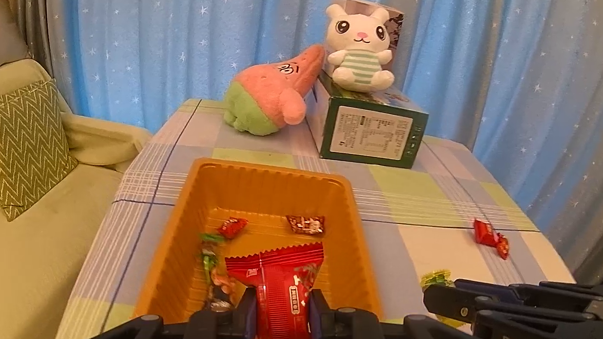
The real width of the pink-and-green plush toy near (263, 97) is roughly 0.205 m.
